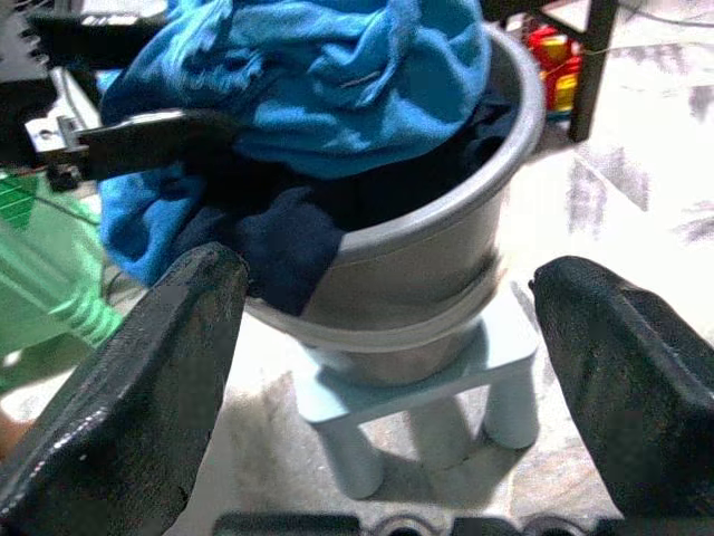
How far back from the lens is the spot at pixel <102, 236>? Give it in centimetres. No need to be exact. About 29 cm.
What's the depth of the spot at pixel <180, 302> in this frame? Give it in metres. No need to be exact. About 0.07 m.
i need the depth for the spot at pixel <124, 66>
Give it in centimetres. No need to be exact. About 26 cm.
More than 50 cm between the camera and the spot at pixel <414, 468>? Yep.
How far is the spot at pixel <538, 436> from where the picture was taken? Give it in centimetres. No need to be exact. About 70 cm.
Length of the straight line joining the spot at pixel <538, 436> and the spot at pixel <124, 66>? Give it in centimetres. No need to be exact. About 72 cm.
